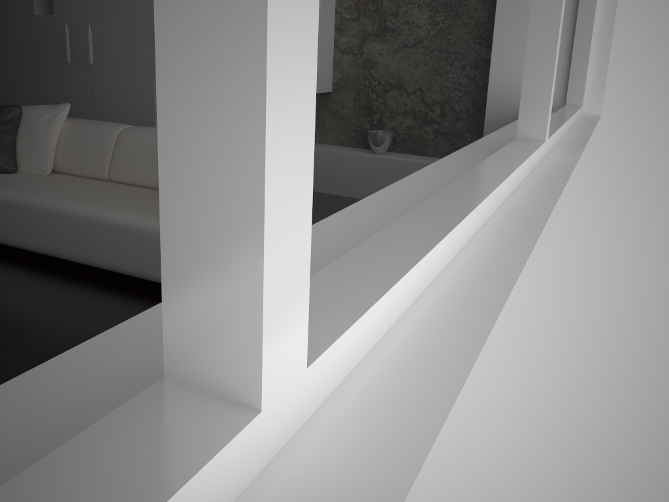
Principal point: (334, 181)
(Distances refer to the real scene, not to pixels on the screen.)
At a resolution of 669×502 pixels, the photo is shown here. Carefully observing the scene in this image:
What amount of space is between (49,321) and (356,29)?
11.3 ft

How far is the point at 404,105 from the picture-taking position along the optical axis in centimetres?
492

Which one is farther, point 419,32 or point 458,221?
point 419,32

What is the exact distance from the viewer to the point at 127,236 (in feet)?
9.47

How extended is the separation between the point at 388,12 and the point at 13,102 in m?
4.69

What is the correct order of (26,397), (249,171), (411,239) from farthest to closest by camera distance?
1. (411,239)
2. (26,397)
3. (249,171)

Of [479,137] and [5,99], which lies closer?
[479,137]

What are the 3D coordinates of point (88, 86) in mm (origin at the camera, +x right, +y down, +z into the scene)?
(-2642, -1023, 6178)

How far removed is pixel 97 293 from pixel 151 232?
1.43ft

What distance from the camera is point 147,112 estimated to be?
587 centimetres

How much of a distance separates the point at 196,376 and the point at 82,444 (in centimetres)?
11

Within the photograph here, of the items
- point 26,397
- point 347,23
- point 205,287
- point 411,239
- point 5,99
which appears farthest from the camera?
point 5,99

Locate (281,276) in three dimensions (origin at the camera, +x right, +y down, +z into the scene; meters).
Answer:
(-0.05, 0.08, 0.50)

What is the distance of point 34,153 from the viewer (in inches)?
148

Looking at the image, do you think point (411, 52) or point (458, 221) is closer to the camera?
point (458, 221)

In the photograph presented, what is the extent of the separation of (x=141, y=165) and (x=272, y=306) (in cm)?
325

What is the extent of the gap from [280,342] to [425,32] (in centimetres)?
450

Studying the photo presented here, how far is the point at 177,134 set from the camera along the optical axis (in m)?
0.48

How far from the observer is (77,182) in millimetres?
3583

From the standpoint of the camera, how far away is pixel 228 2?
44cm

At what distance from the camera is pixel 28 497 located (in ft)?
1.29

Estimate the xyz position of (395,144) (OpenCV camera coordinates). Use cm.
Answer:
(53, -33, 502)

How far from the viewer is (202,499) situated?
43 centimetres
